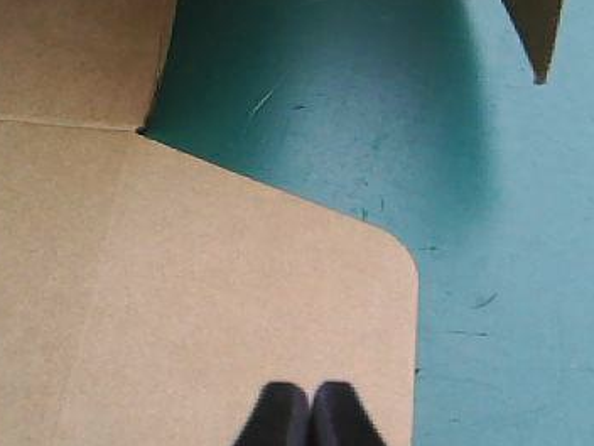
Can you tell me which is farther away, the spot at pixel [127, 296] or the spot at pixel [2, 48]?
the spot at pixel [2, 48]

Can you tell me which is farther away, the spot at pixel [115, 83] or the spot at pixel [91, 316]?
the spot at pixel [115, 83]

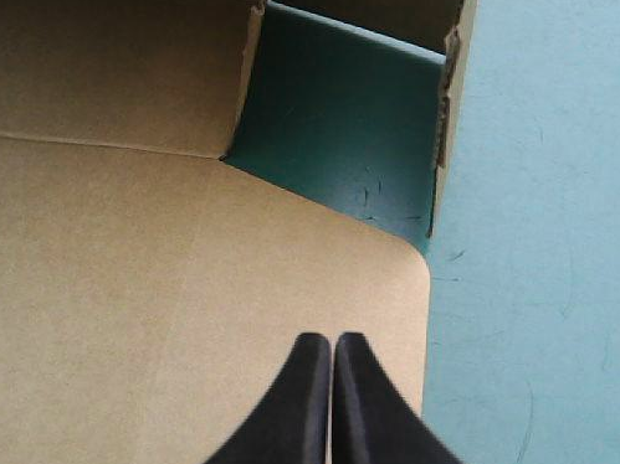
Can you tell me which is farther away, the spot at pixel [531, 106] or the spot at pixel [362, 439]?
the spot at pixel [531, 106]

